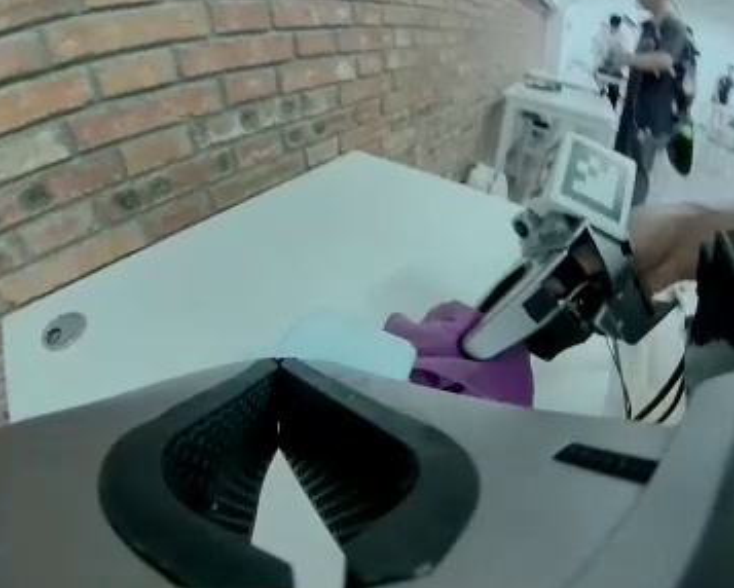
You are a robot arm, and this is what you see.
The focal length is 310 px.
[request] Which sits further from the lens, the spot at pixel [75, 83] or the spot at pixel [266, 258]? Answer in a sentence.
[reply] I think the spot at pixel [266, 258].
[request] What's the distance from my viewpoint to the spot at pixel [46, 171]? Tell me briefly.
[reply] 0.231 meters.
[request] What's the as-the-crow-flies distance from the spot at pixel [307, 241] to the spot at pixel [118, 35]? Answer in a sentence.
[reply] It comes to 0.406 meters.
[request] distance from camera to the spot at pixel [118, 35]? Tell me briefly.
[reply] Depth: 0.211 meters.
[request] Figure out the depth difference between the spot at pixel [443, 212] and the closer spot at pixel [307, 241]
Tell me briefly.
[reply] by 0.095 meters
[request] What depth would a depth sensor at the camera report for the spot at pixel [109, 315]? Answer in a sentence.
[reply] It's 0.320 meters away.
